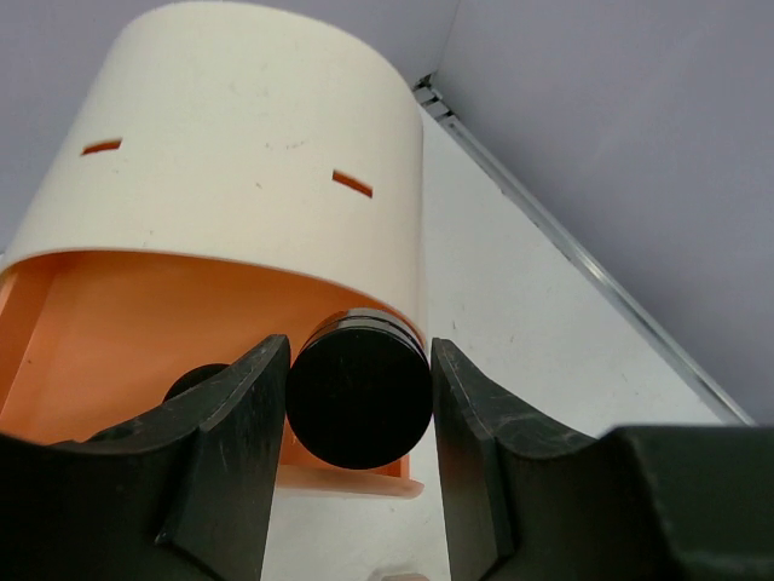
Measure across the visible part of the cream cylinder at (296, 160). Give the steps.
Real span ~ 18.0 cm
Opposite edges: (72, 128), (419, 178)
Span in the image = sqrt((419 - 72)**2 + (178 - 128)**2) = 351 px
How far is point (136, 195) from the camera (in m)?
0.195
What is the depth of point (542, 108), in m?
0.537
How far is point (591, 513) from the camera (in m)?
0.043
